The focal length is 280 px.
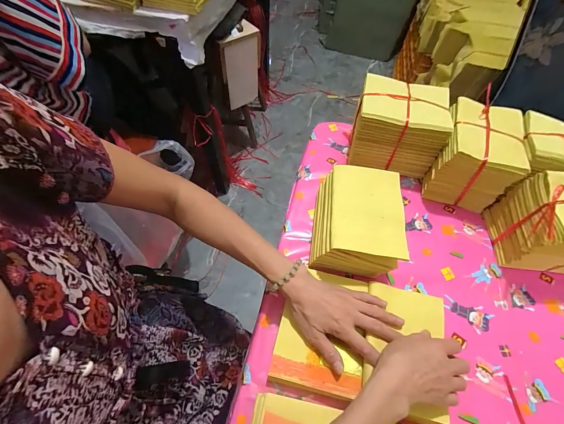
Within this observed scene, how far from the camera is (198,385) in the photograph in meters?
0.506

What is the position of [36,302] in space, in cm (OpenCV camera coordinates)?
(-18.5, 6.8, 21.1)

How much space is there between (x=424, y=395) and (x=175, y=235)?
2.850ft

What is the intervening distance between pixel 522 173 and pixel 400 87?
251mm

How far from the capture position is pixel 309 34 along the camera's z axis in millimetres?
2122

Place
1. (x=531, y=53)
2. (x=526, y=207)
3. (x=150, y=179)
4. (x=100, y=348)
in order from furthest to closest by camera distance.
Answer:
1. (x=531, y=53)
2. (x=526, y=207)
3. (x=150, y=179)
4. (x=100, y=348)

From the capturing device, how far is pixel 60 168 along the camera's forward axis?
0.252m

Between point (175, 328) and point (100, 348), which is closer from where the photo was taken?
point (100, 348)

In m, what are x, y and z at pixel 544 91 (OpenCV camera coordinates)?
(0.934, -0.426, 0.962)

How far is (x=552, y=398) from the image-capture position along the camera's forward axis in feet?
1.255

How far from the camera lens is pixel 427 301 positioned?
16.25 inches

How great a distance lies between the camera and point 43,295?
21.7 cm

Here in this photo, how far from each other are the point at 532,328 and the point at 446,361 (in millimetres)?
230

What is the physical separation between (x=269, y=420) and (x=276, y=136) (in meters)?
1.509

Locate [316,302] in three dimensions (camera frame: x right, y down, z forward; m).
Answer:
(0.048, 0.126, 0.379)

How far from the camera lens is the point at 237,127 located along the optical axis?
1.729 meters

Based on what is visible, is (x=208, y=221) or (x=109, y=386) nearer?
(x=109, y=386)

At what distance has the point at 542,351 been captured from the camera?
1.358 ft

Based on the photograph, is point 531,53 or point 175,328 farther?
point 531,53

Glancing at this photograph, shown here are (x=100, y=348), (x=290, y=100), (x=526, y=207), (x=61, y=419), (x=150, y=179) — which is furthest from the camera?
(x=290, y=100)

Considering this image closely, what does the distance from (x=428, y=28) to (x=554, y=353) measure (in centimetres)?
160.9

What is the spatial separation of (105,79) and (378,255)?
49.72 inches

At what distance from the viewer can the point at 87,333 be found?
24.9 centimetres
